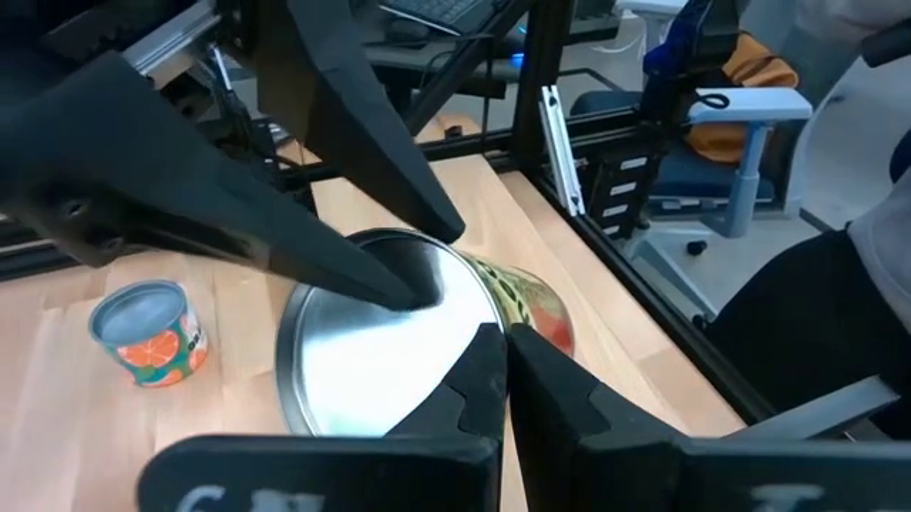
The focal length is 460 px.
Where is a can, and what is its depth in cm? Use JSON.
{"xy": [144, 322], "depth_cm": 34.0}
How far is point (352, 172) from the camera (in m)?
0.12
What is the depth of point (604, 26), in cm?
315.8
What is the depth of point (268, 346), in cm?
39.2
